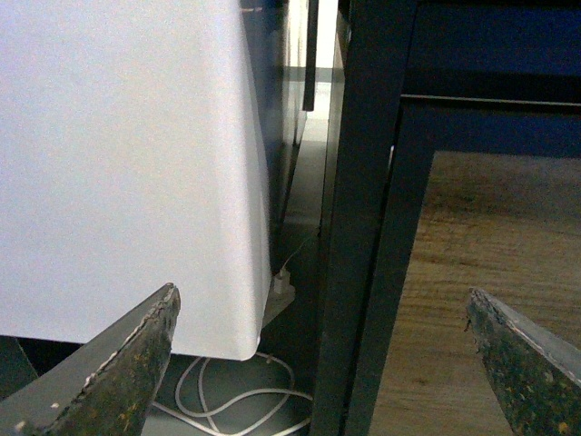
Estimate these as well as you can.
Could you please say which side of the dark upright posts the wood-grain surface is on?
The wood-grain surface is to the right of the dark upright posts.
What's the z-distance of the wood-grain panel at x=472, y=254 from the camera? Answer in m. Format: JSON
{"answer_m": 0.316}
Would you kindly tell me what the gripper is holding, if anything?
The gripper is not holding anything between its fingers.
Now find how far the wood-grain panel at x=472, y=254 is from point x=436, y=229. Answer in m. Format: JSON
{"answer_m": 0.046}
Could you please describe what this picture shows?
The picture shows a large white panel on the left, dark upright posts in the middle, a wood-grain surface on the right and a pale cable on the floor, with two dark gripper fingers at the lower edges.
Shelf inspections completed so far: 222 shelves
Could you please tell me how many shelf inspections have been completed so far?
So far, 222 shelves have been inspected.
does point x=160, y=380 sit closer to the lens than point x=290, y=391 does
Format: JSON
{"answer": true}
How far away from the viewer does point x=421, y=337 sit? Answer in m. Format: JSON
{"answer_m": 0.380}
